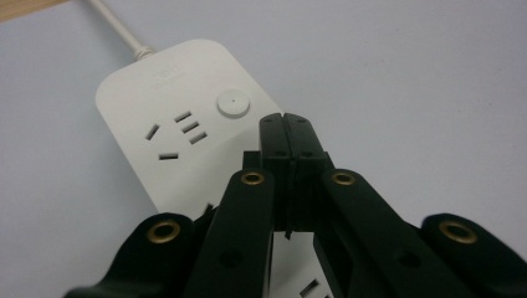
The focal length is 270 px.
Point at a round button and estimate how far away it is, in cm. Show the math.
Location: (233, 99)
Opposite edges: (218, 104), (249, 104)
Size in pixels = 249 - 218 = 31 px
Actual size ≈ 1.4 cm
Depth = focal length * actual size / size in pixels = 270 * 1.4 / 31 = 12.2 cm
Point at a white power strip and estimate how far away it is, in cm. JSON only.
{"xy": [183, 104], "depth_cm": 12.2}
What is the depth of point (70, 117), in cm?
14.8
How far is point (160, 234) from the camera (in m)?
0.062
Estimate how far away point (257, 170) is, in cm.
8.0
